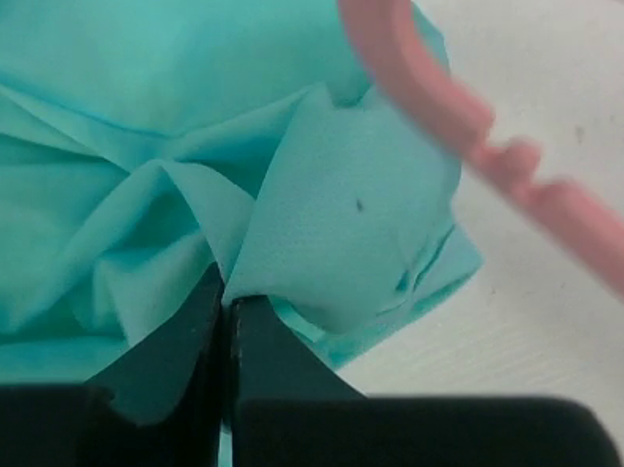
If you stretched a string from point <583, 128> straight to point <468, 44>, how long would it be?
Roughly 0.061 metres
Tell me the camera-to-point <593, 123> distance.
Roughly 0.261 metres
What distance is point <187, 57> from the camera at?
Roughly 0.221 metres
